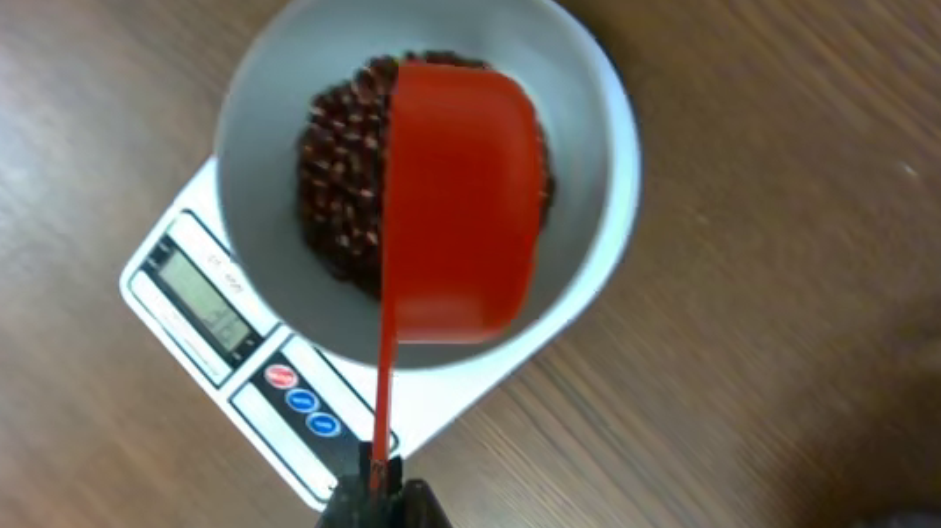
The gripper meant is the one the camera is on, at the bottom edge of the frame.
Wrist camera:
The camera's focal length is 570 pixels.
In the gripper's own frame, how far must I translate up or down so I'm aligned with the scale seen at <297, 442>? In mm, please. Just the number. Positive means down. 99
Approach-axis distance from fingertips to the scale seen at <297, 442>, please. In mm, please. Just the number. 140
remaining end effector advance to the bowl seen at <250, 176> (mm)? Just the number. 115
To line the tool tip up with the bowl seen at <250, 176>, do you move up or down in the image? up
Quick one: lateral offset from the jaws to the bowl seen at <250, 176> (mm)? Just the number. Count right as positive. -48
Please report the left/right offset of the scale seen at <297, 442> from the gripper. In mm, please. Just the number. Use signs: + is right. -45
